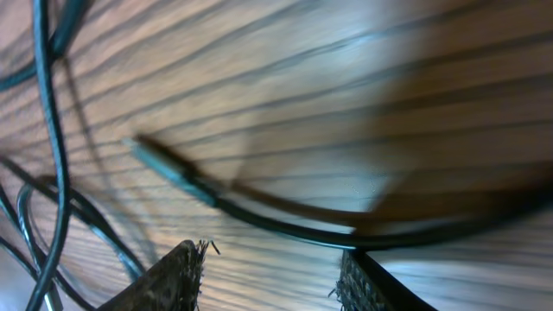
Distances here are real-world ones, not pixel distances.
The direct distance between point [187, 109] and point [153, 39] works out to 2.4 centimetres.
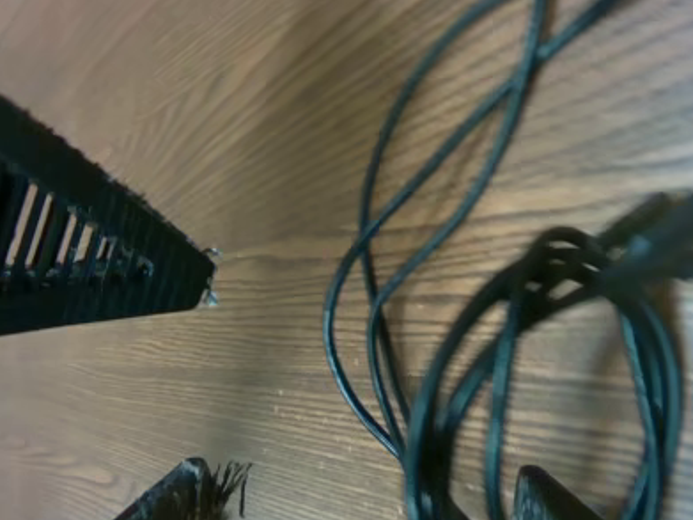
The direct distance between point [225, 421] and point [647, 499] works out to 25.7 centimetres.
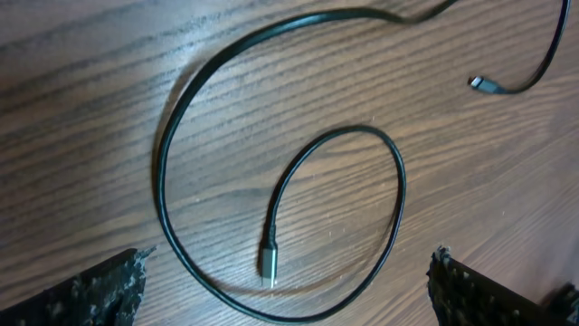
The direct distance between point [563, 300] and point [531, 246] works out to 17.1 centimetres.
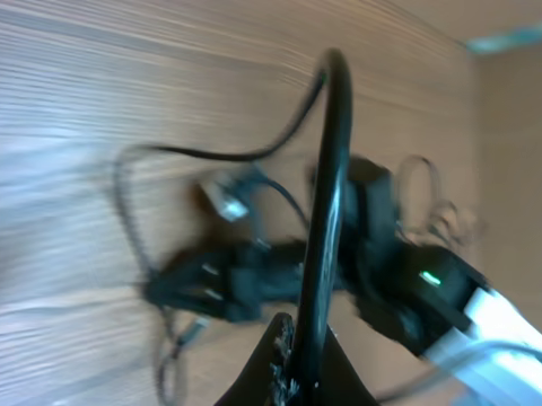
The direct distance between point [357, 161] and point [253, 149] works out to 14.2 centimetres.
